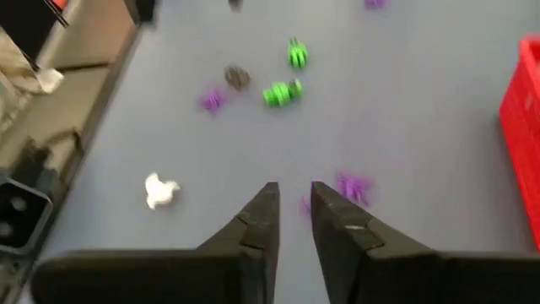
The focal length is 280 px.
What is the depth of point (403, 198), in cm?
19.0
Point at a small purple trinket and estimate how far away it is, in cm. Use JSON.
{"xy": [213, 100], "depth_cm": 26.8}
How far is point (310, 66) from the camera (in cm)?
27.4
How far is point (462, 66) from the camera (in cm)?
24.4
